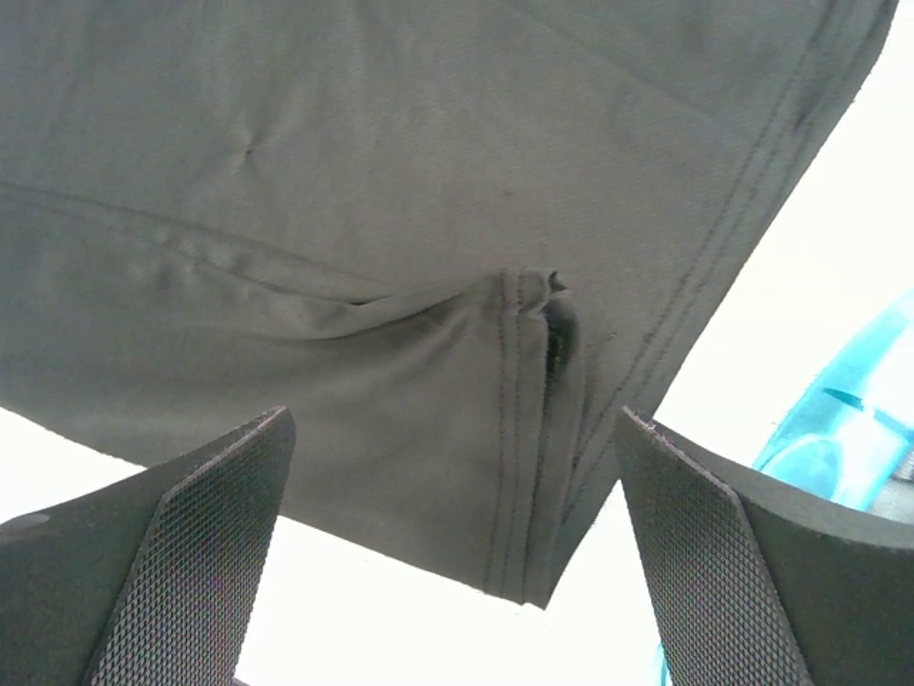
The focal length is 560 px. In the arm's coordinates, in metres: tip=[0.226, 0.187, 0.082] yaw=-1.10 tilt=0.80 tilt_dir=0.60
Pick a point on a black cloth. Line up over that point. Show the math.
Black cloth: at (452, 229)
Spot straight below the gripper: (478, 384)
Offset right in the image ≈ -0.009 m
Offset up in the image ≈ 0.059 m
Image right, in the arm's axes = (cos(yaw), sin(yaw)) = (cos(-1.10), sin(-1.10)) = (0.454, -0.891)
Image up, in the arm's axes = (-sin(yaw), cos(yaw)) = (0.891, 0.454)
Move = offset right × image right + offset up × image up = -0.009 × (0.454, -0.891) + 0.059 × (0.891, 0.454) = (0.048, 0.035) m
Target = tip + move = (0.226, 0.187) + (0.048, 0.035) = (0.274, 0.222) m
Distance to move = √(0.048² + 0.035²) = 0.059 m
Lined up before moving (within 0.02 m)? 0.059 ≥ 0.02, so no
